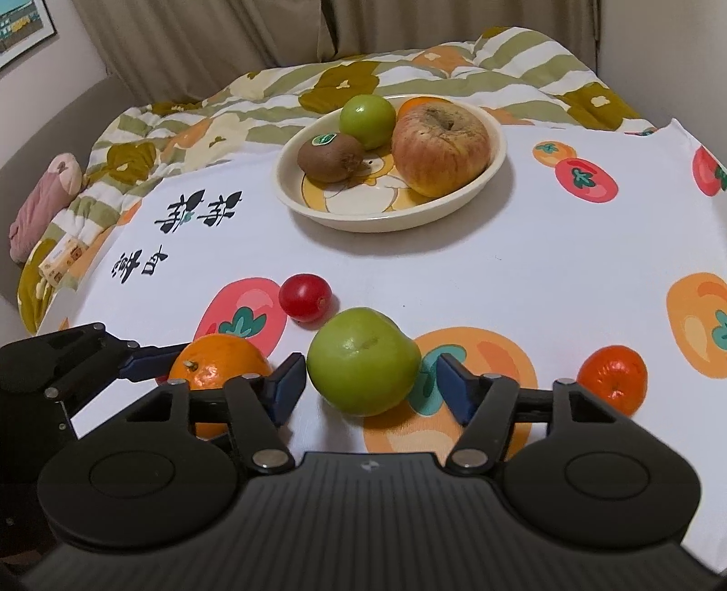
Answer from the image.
### right or left: where does the orange at 210,360 have to go to get to the green apple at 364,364?
A. right
B. left
A. right

### Does the green apple measure less than 20 mm in width?
A. Yes
B. No
B. No

